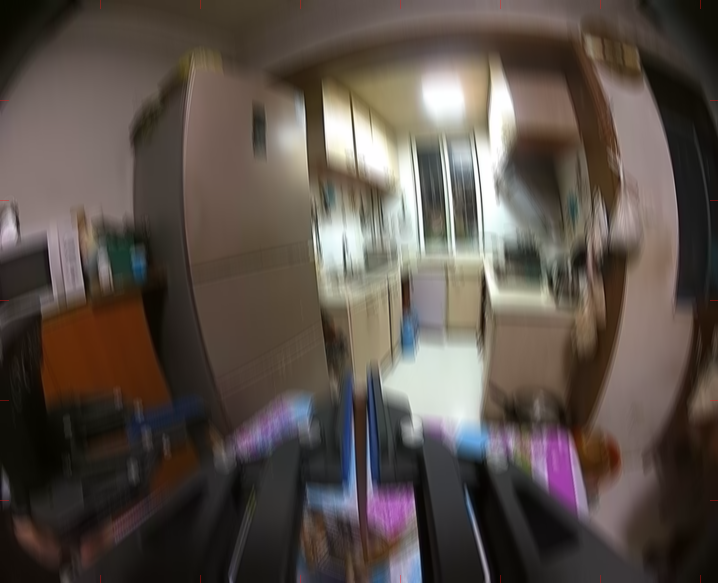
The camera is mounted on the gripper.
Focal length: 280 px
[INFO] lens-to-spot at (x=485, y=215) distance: 2.8 m
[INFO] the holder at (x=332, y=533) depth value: 0.3 m
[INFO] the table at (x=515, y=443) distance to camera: 0.5 m
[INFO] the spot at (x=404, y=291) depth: 2.8 m
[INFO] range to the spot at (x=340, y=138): 1.7 m
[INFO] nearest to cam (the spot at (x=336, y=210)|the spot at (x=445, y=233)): the spot at (x=336, y=210)
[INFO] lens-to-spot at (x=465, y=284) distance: 2.6 m
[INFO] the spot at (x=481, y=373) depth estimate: 2.1 m
